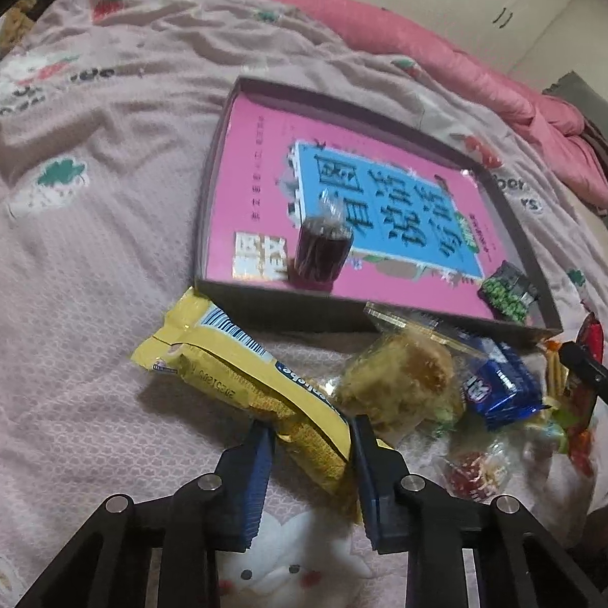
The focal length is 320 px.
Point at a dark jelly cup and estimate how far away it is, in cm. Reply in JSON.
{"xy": [322, 247], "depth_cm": 14.9}
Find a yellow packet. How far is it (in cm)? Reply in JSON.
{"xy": [240, 370], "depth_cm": 10.0}
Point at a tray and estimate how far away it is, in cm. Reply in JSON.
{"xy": [215, 161], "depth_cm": 15.7}
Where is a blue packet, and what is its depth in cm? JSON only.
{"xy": [501, 385], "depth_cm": 15.5}
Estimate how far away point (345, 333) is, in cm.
16.8
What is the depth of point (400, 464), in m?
0.088
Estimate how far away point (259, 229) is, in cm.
17.3
